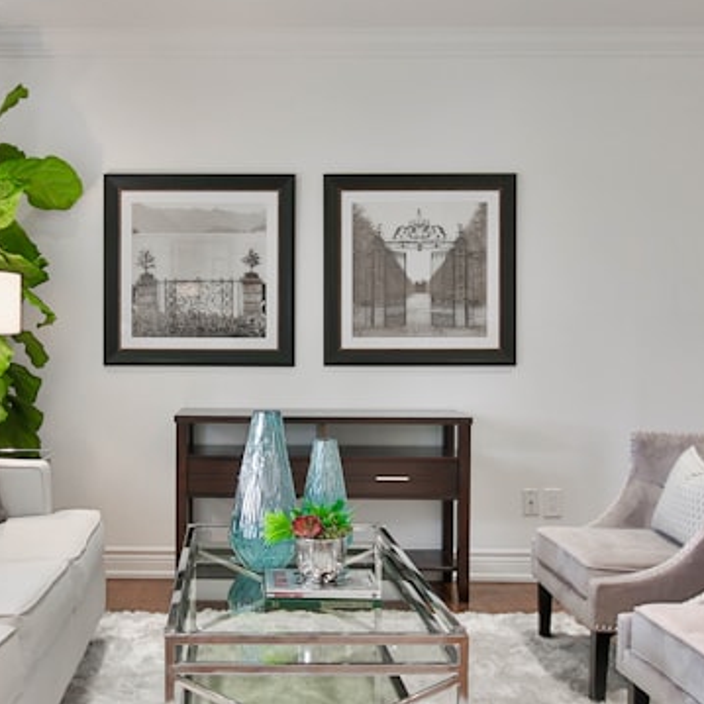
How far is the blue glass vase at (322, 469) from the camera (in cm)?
273.2
